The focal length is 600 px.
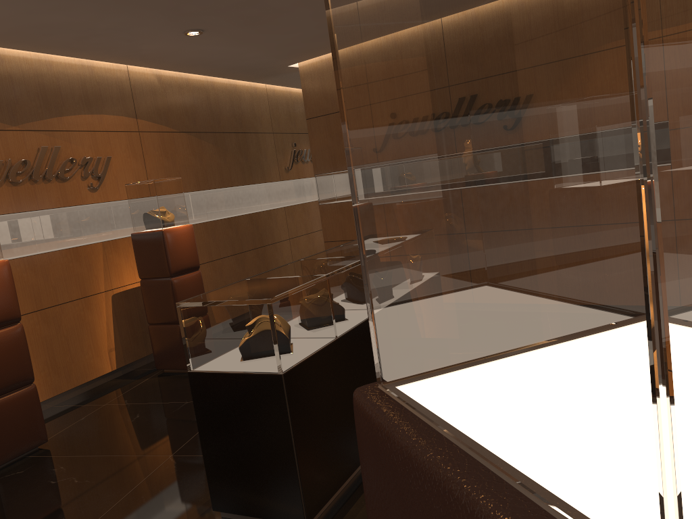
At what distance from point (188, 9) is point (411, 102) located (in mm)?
5108

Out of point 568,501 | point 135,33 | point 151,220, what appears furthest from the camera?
point 151,220

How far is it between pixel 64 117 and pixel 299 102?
4.69 metres

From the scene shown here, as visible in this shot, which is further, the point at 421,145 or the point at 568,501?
the point at 421,145

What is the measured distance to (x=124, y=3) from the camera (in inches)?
182

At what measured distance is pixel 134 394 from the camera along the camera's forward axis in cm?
573

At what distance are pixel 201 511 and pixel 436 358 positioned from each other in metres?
3.30

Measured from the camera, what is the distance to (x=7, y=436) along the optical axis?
14.5 feet

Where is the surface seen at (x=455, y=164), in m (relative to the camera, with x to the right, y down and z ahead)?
(0.08, -0.07, 0.43)

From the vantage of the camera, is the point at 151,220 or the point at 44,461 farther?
the point at 151,220

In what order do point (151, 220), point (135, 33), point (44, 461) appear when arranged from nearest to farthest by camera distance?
1. point (44, 461)
2. point (135, 33)
3. point (151, 220)

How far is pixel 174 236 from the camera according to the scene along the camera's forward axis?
608cm

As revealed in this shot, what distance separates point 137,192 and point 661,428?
6240 mm

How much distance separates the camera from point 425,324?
20.7 inches

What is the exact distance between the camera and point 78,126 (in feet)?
20.0

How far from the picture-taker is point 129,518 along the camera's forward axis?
343 cm

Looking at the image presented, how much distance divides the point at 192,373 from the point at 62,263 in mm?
3364

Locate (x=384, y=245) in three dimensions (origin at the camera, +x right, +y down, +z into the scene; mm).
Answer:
(38, -13, 582)

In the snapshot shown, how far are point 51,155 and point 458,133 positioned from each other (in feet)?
20.3

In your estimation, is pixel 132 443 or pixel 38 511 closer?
pixel 38 511

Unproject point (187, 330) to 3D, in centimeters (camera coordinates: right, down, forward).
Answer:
(-83, 37, 313)

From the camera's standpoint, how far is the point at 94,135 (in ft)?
20.6

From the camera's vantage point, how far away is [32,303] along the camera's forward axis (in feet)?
18.1
